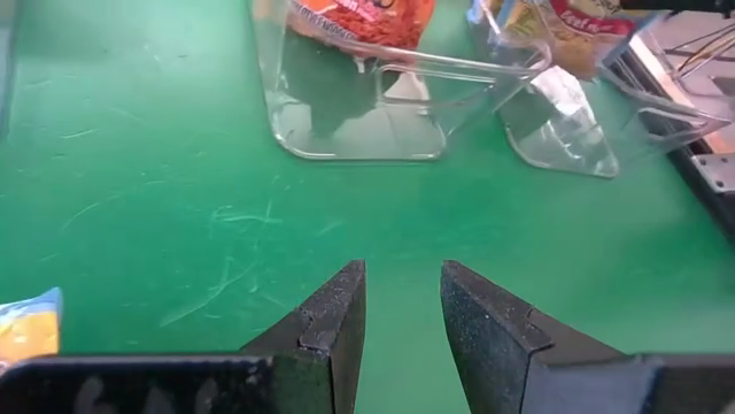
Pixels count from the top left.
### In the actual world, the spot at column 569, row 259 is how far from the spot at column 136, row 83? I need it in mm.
It comes to 350 millimetres.

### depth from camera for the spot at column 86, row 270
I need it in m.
Approximately 0.184 metres.

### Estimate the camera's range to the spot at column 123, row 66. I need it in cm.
It's about 24.7 centimetres away.

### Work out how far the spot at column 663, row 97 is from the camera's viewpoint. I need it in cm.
About 50.5 centimetres from the camera.

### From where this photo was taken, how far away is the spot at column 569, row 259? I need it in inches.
Estimated at 12.1 inches.

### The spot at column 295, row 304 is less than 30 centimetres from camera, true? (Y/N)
Y

